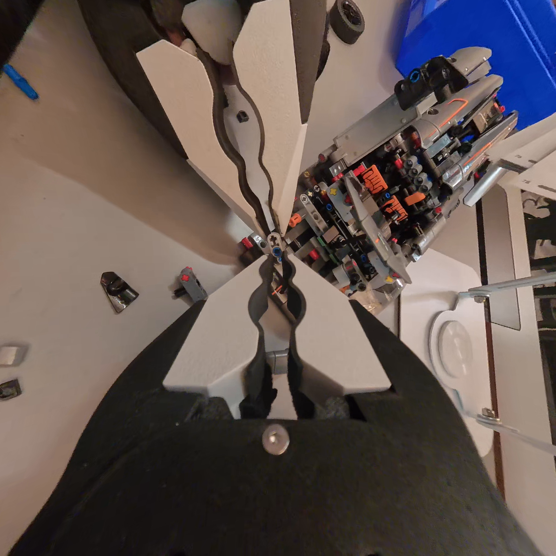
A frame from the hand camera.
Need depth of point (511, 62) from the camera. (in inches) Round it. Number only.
11
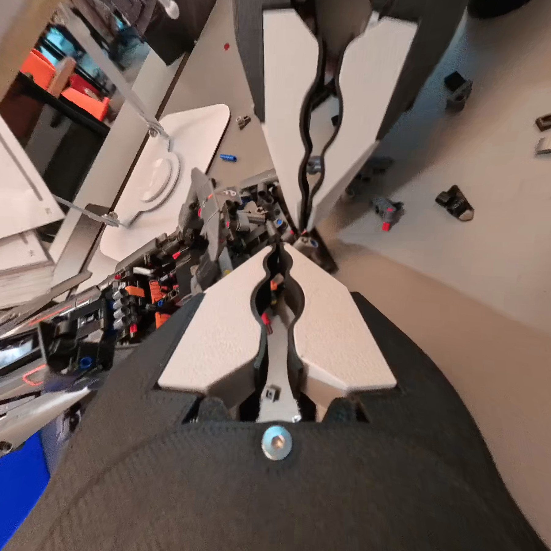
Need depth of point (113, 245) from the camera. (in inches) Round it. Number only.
13
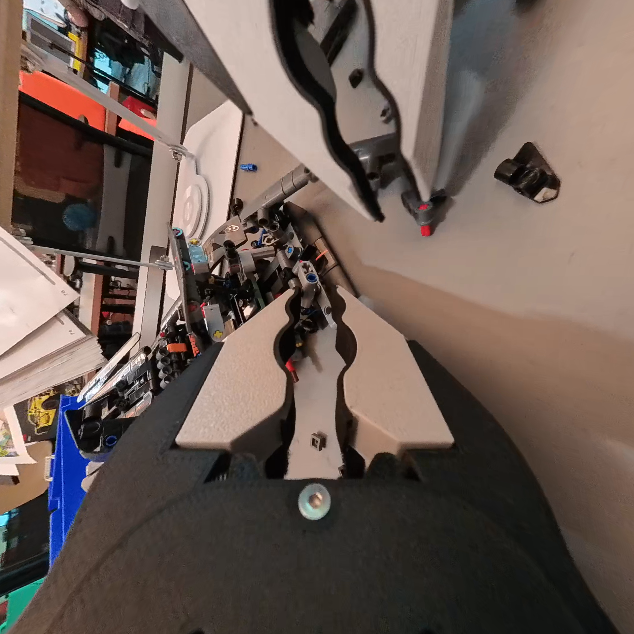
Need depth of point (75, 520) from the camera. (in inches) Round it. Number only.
2
